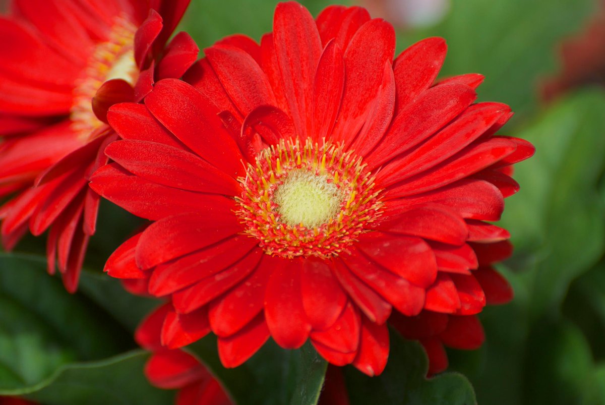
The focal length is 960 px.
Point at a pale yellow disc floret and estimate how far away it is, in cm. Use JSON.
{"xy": [307, 198], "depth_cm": 21.8}
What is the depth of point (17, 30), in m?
0.226
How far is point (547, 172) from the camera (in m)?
0.268
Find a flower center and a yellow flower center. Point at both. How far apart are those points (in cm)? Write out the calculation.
Flower center: at (306, 199), depth ~ 21.8 cm
Yellow flower center: at (103, 72), depth ~ 23.6 cm
Gap across the image ~ 5.9 cm
Depth gap = 23.6 - 21.8 = 1.8 cm
Distance = sqrt(gap across the image**2 + depth gap**2) = sqrt(5.9**2 + 1.8**2) = 6.2 cm
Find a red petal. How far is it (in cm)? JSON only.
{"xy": [153, 196], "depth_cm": 17.8}
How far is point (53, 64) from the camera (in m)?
0.233
